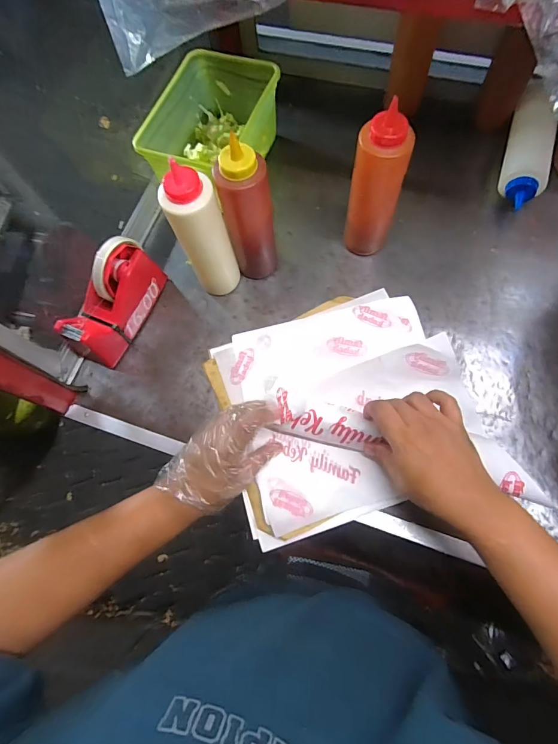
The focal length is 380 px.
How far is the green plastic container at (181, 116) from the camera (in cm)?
58.7
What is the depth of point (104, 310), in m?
0.48
